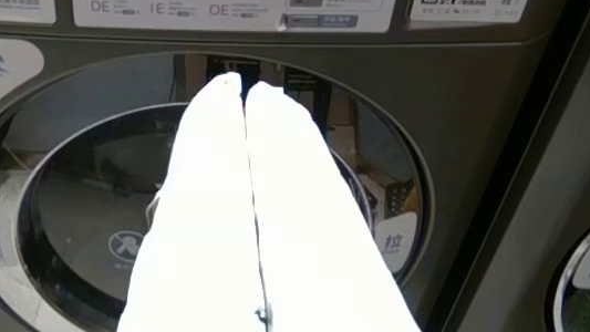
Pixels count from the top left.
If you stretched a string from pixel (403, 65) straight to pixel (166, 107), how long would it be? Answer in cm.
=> 23.3
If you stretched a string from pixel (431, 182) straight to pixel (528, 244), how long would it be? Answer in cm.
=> 16.4
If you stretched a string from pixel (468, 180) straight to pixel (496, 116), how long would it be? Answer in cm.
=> 9.6
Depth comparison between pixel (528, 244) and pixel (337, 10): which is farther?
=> pixel (528, 244)
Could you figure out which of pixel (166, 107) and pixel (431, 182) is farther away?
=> pixel (431, 182)
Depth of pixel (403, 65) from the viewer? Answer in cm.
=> 71.5
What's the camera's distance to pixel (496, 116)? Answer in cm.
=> 78.6
